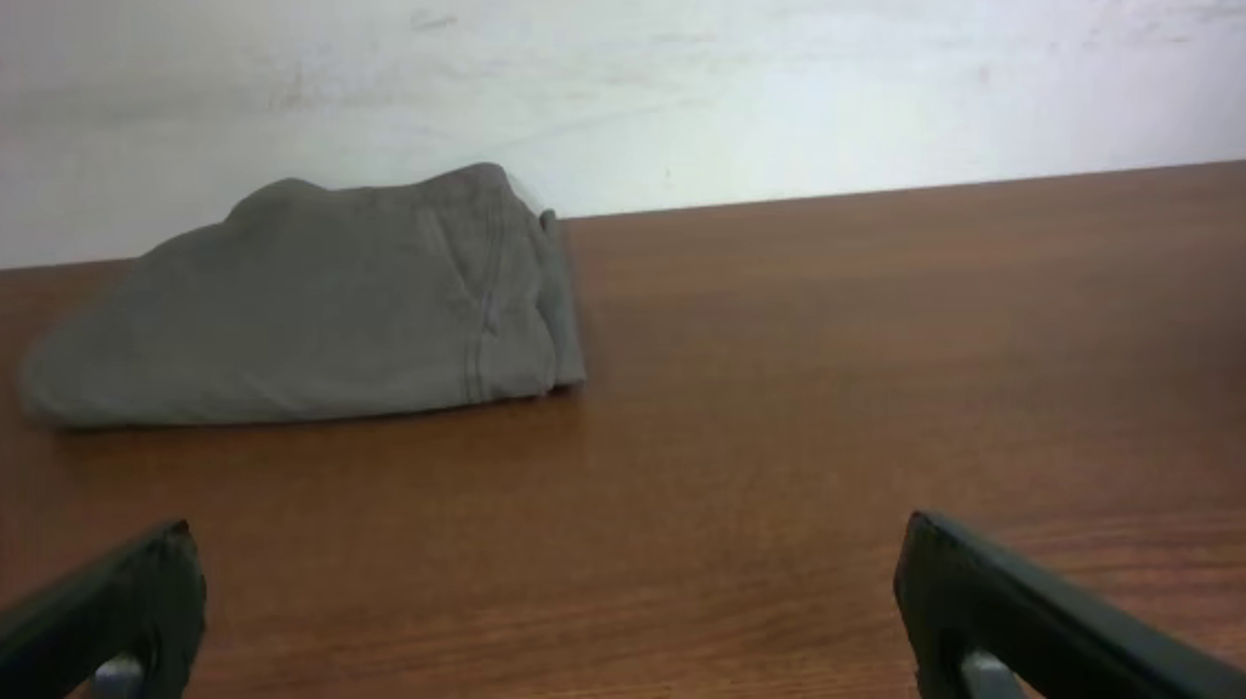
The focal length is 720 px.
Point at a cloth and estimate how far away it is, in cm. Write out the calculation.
Pixel: (358, 300)
Edge pixels: (68, 318), (566, 278)
Apparent size = √((566 − 68)² + (318 − 278)²) = 500 px
Actual size ≈ 31.3 cm
Distance from the camera = focal length × actual size ÷ apparent size = 720 × 31.3 ÷ 500 = 45.1 cm
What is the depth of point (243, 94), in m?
0.566
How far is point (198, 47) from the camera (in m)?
0.549
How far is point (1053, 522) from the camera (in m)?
0.315
